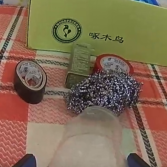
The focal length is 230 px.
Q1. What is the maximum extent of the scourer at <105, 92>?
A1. about 7.0 cm

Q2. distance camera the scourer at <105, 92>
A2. about 20.9 cm

